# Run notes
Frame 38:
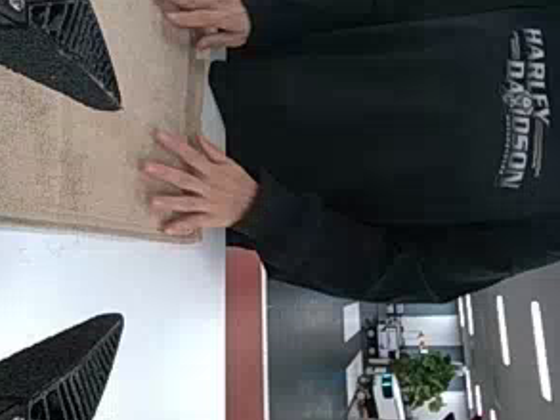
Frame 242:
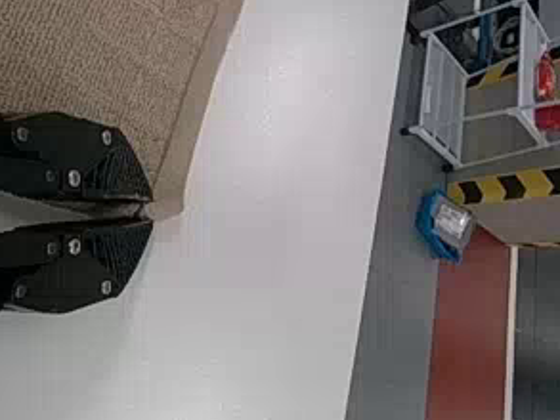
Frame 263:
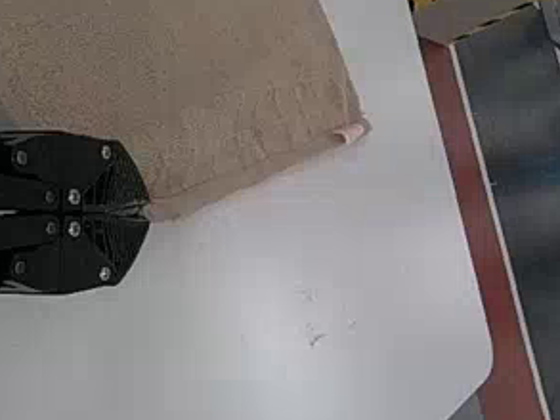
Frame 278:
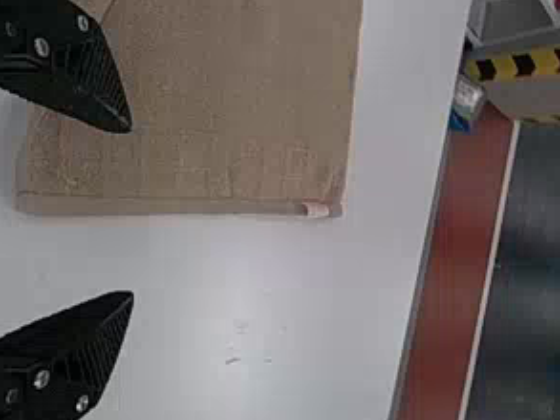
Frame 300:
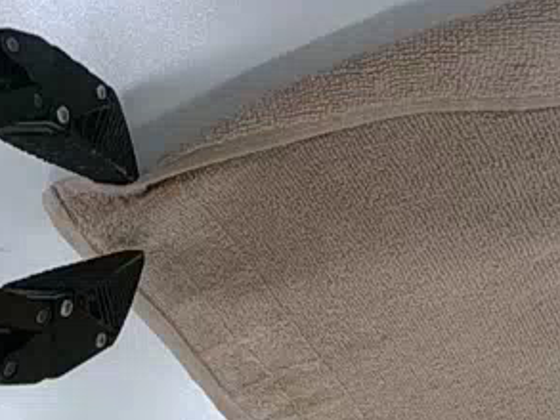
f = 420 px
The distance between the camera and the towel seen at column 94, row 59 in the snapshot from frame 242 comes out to 0.19 m.
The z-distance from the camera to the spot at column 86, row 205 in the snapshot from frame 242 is 0.18 m.
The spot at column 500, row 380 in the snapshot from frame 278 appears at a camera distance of 3.23 m.
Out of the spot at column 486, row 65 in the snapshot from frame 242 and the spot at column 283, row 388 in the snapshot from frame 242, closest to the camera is the spot at column 283, row 388 in the snapshot from frame 242.
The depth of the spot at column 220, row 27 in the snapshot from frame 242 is 0.24 m.
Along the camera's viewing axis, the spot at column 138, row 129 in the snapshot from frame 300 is 0.21 m out.
